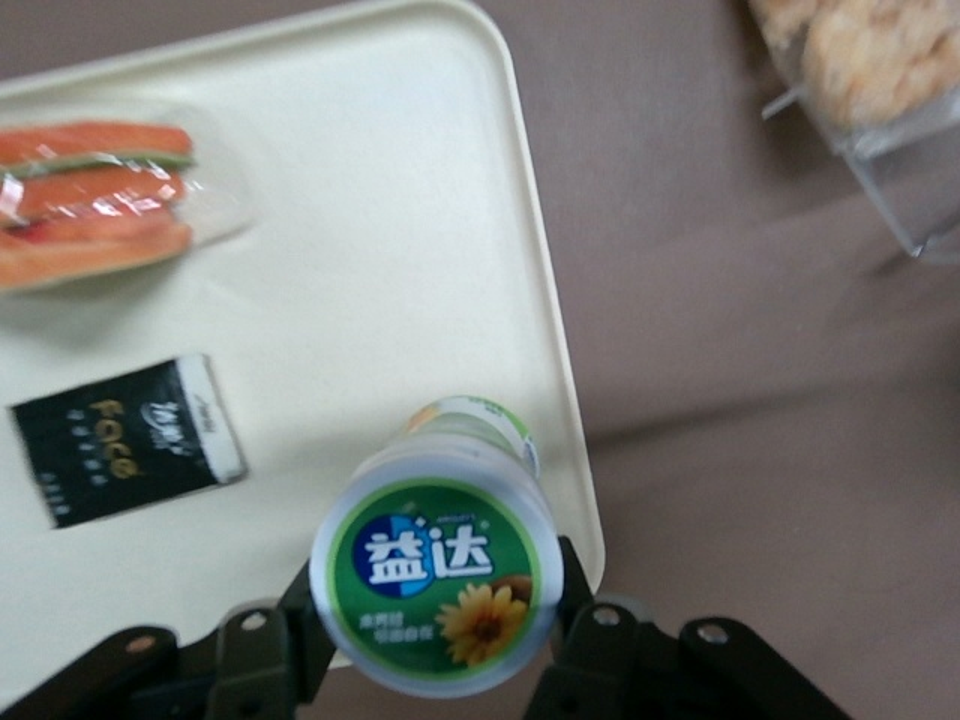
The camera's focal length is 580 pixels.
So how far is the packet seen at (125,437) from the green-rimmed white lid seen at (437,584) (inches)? 6.7 in.
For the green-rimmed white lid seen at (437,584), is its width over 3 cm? Yep.
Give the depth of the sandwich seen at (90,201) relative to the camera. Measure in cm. 20.0 cm.
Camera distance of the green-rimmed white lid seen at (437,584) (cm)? 12.2 cm.
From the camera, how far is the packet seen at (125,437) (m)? 0.227 m.
